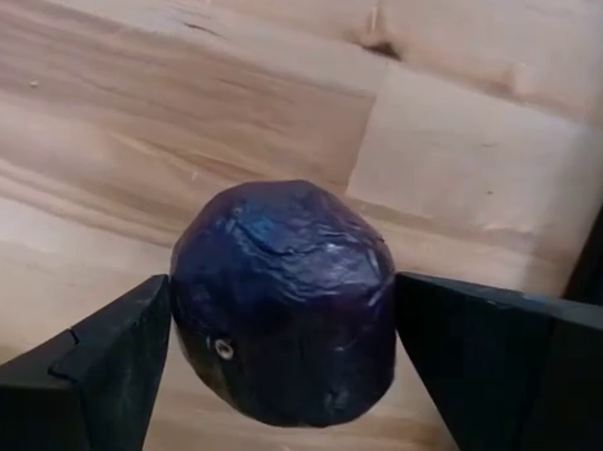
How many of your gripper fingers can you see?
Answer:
Two gripper fingers are visible.
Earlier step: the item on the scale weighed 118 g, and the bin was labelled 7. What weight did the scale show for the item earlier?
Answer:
The scale showed 118 g.
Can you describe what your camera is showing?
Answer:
A dark purple, round, wrinkled object that looks like a fruit sits between two black gripper fingers above a light wooden surface.
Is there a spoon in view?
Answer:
No, there isn't.
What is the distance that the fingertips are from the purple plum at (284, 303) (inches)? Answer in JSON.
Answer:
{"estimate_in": 0.8}
